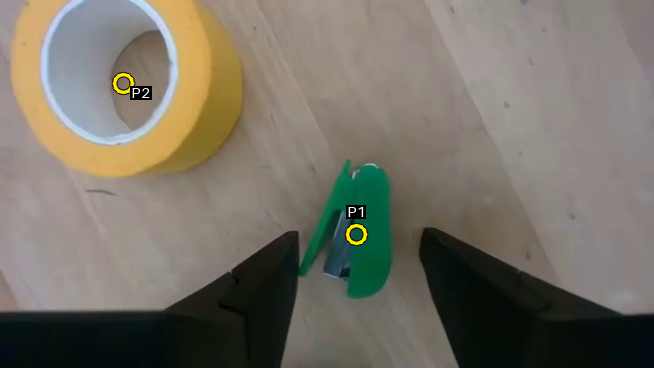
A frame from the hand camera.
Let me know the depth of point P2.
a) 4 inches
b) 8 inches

a)

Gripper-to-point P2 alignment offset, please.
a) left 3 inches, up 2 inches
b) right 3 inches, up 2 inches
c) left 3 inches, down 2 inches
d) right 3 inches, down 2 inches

a)

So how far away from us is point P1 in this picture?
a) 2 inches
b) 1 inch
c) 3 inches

c)

